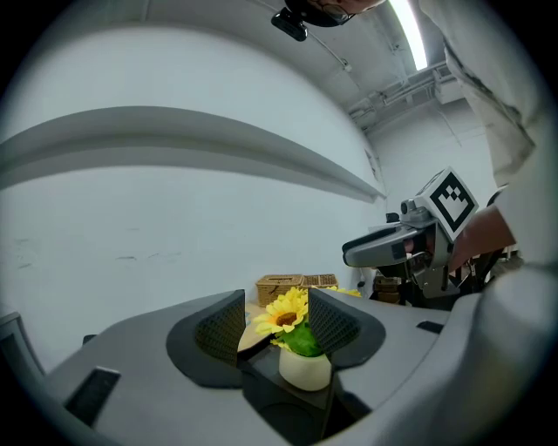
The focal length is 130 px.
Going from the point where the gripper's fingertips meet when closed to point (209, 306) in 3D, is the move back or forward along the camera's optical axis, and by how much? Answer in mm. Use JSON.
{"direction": "back", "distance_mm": 36}

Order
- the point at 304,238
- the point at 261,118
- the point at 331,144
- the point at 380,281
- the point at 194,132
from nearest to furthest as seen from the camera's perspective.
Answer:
1. the point at 194,132
2. the point at 261,118
3. the point at 304,238
4. the point at 331,144
5. the point at 380,281

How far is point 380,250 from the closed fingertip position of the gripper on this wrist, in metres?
0.107

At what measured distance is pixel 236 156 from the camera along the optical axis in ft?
1.858

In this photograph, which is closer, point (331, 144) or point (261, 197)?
point (261, 197)

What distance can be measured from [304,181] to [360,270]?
3.546ft

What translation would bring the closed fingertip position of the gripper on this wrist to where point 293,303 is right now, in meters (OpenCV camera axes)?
(0.016, 0.075, 0.084)

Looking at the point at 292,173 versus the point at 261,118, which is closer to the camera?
the point at 261,118

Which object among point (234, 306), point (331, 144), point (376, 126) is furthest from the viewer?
point (376, 126)

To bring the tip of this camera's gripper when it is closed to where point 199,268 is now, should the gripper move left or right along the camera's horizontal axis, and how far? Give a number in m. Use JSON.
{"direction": "left", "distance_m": 0.296}

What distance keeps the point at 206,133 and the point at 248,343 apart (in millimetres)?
743

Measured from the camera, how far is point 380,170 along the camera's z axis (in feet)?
7.000

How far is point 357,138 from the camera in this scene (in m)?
1.604

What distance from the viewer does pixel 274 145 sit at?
602mm

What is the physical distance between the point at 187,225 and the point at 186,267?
153mm

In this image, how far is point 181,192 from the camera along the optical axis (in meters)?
0.416

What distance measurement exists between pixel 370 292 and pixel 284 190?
160.9 centimetres

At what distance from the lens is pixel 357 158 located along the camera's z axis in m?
1.245

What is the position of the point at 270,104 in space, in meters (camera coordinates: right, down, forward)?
(-0.043, -0.656, 0.564)

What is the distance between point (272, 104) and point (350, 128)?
1533mm

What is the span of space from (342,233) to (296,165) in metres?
0.660

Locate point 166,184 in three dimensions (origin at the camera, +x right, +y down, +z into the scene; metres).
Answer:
(-0.408, -0.149, 0.385)

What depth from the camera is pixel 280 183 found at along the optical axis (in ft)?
2.306

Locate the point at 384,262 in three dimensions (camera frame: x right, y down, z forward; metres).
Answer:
(0.118, 0.042, 0.120)

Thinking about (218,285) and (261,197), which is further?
(261,197)

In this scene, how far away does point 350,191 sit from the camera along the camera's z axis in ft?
4.213

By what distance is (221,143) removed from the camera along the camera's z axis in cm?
52.4
